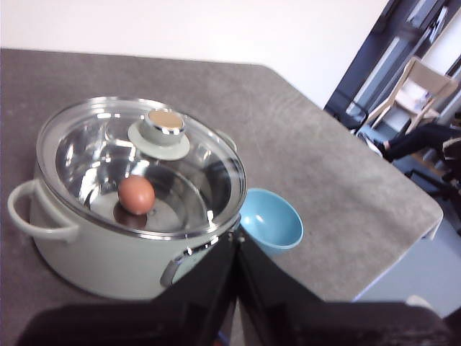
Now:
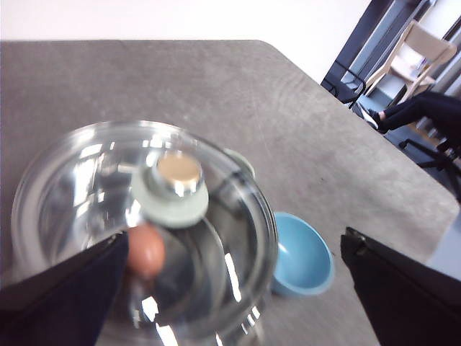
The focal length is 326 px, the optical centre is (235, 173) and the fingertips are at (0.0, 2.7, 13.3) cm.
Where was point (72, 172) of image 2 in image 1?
[85, 131]
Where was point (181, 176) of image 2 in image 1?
[167, 125]
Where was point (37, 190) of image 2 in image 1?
[58, 136]
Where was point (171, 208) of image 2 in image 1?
[158, 148]
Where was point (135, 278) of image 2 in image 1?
[129, 215]
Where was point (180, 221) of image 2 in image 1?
[166, 158]
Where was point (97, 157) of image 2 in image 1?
[106, 123]
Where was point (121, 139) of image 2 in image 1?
[125, 111]
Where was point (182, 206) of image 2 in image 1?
[168, 148]
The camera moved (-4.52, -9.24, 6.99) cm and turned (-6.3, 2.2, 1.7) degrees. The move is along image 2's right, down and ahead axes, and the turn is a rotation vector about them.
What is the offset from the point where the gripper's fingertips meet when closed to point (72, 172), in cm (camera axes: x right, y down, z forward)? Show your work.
Match in image 1: (85, 131)
Lens distortion: small
Corrected for the turn = (85, 131) rotated by (6.3, -2.2, -1.7) degrees = (65, 98)
Shift in y = 98 - 172 = -74 px
Pixels from centre = 98 - 173 = -75 px
Depth = (focal length * move down - pixels from centre * move ahead) / shift = (326 * (-9.24) - (-75) * 6.99) / (-74) = (-3012.24 - (-524.25)) / (-74) = -2487.99 / (-74) = 33.6 cm
Right of the camera = (x - centre x) * depth / focal length = (72 - 235) * 33.6 / 326 = -16.8 cm
Down from the camera = (y - centre y) * depth / focal length = (172 - 173) * 33.6 / 326 = -0.1 cm
Offset = (right, down, depth) - fingertips = (-16.8, -0.1, 33.6) - (0.0, 2.7, 13.3) = (-16.8, -2.8, 20.3) cm
Between the fingers? no
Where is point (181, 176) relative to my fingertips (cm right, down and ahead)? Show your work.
Match in image 1: (167, 125)
Lens distortion: small
Corrected for the turn = (167, 125) rotated by (6.3, -2.2, -1.7) degrees = (150, 89)
Shift in y = 89 - 176 = -87 px
Pixels from centre = 89 - 173 = -84 px
Depth = (focal length * move down - pixels from centre * move ahead) / shift = (326 * (-9.24) - (-84) * 6.99) / (-87) = (-3012.24 - (-587.16)) / (-87) = -2425.08 / (-87) = 27.9 cm
Right of the camera = (x - centre x) * depth / focal length = (181 - 235) * 27.9 / 326 = -4.6 cm
Down from the camera = (y - centre y) * depth / focal length = (176 - 173) * 27.9 / 326 = 0.3 cm
Offset = (right, down, depth) - fingertips = (-4.6, 0.3, 27.9) - (0.0, 2.7, 13.3) = (-4.6, -2.4, 14.6) cm
Between the fingers? no
